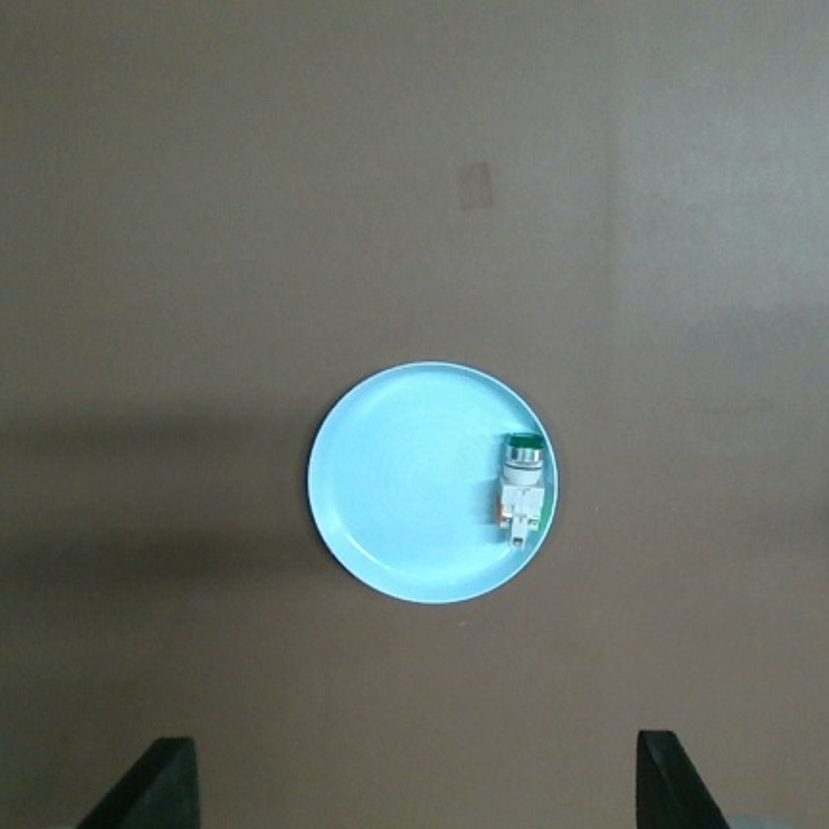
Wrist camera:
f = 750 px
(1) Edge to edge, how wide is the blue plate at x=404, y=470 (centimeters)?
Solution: Around 18.5 centimeters.
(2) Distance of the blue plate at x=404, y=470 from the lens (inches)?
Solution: Around 22.3 inches.
